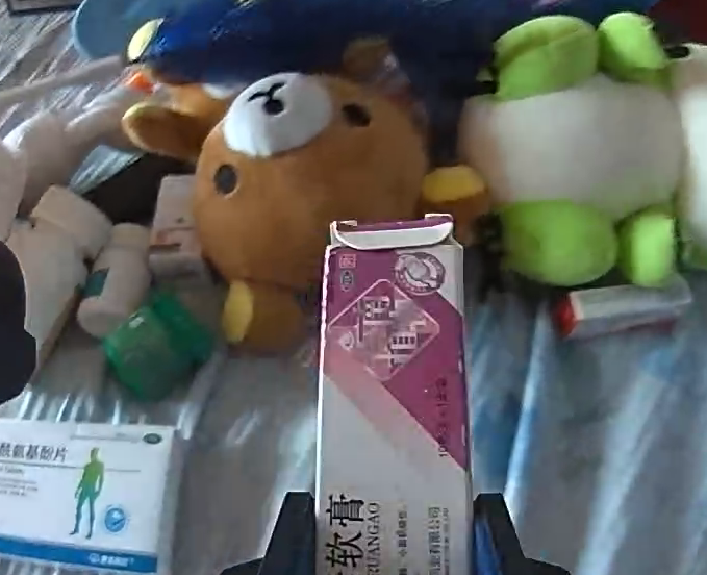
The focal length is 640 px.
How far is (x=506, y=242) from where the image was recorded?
0.32 metres

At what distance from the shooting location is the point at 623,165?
11.81 inches

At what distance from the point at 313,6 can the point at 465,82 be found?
0.287ft

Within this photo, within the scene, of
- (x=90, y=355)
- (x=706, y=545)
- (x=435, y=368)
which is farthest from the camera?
(x=90, y=355)

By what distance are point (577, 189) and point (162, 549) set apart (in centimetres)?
26.0

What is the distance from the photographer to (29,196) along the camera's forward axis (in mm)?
333

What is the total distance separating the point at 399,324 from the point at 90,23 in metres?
0.31

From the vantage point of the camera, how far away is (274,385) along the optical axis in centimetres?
31.7

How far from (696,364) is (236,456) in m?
0.25

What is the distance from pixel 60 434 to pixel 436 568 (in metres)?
0.25

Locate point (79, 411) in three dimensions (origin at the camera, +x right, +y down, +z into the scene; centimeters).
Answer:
(-14.4, 6.3, 31.0)

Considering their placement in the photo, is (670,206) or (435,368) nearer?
(435,368)

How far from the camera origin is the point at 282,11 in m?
0.30

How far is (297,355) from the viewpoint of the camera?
1.070 feet

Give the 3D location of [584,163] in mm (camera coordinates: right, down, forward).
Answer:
(113, -63, 299)

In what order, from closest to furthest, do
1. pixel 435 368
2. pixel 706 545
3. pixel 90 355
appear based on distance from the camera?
pixel 435 368 < pixel 706 545 < pixel 90 355

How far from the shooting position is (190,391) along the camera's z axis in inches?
12.48

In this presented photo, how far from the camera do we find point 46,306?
0.994 ft

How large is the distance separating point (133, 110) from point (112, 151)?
11.4 cm

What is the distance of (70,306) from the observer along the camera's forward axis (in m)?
0.32

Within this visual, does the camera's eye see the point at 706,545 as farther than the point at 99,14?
No

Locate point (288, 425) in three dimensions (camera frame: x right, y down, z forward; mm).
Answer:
(-31, 66, 303)

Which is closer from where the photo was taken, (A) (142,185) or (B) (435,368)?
(B) (435,368)
